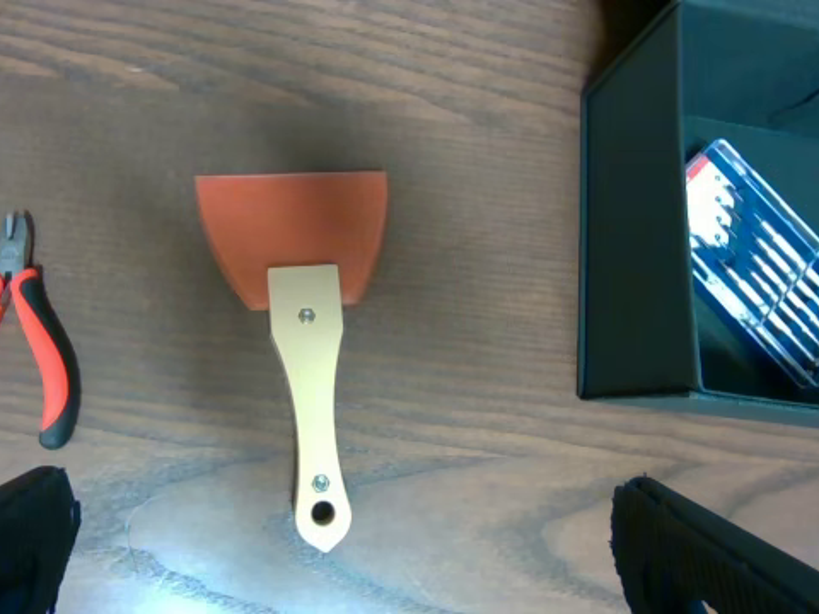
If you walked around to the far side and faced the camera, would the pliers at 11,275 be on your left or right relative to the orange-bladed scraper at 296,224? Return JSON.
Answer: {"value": "right"}
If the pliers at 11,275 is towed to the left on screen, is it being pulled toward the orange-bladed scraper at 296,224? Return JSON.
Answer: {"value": "no"}
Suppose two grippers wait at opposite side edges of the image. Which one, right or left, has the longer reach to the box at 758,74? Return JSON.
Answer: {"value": "left"}
